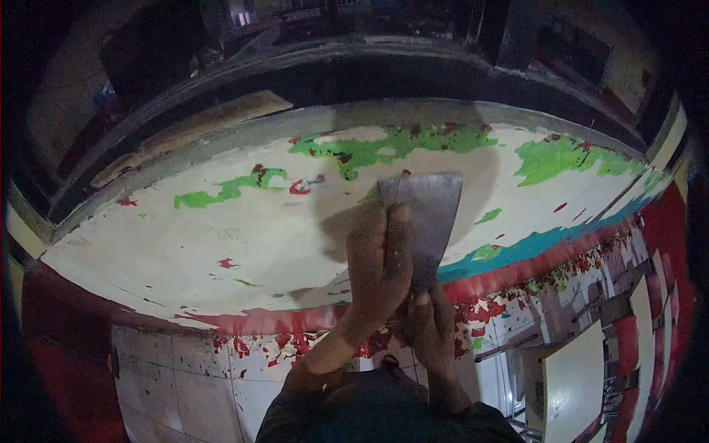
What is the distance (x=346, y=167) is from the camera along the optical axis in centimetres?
15.9

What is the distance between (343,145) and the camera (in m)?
0.141

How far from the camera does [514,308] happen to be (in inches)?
49.34

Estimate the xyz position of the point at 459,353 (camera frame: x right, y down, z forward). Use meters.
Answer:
(0.652, 0.764, 1.166)

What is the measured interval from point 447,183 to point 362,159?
76mm

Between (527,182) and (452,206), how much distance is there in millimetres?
125

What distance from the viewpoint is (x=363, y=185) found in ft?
0.585

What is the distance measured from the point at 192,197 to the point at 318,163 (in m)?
0.109

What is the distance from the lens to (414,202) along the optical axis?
182mm

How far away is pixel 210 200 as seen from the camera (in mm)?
157

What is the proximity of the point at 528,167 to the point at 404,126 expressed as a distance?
0.158 m

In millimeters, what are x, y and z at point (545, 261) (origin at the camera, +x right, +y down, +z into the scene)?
(1508, 243, 1324)

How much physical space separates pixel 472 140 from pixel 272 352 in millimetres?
1442

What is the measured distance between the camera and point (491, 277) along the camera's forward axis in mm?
1336

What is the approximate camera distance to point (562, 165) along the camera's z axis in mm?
180

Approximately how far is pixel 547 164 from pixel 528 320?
1.621 m

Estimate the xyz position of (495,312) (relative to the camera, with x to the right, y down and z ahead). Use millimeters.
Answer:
(946, 548, 1251)

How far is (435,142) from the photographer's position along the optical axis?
14.6 centimetres
